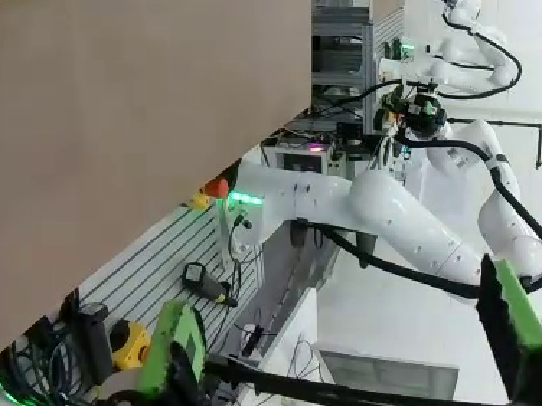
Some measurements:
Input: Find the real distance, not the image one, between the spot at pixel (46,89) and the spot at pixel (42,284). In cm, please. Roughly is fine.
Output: 20 cm
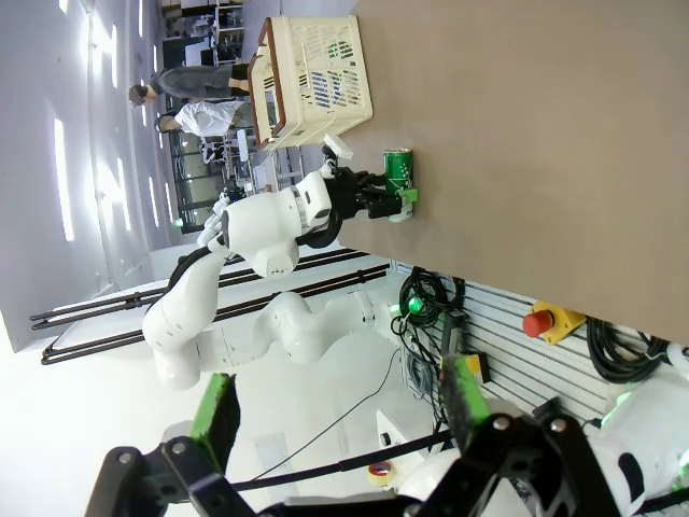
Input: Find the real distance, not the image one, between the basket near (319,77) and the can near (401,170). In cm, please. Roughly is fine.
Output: 27 cm
